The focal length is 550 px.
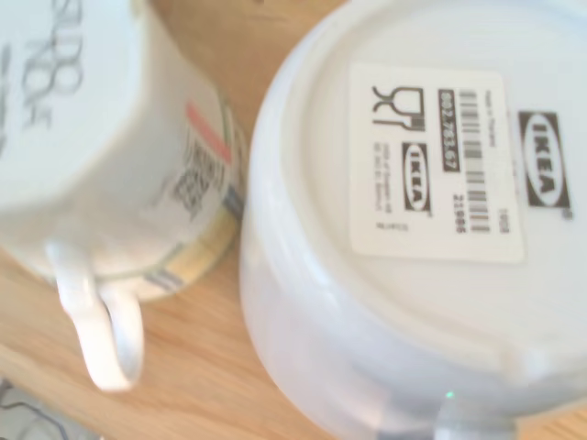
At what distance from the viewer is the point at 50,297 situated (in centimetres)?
19.3

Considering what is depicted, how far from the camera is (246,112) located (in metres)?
0.206

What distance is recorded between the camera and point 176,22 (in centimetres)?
21.2

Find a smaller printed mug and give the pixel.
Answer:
(110, 137)

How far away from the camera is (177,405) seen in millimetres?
188

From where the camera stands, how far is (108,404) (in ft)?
0.614

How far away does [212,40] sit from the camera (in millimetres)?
211
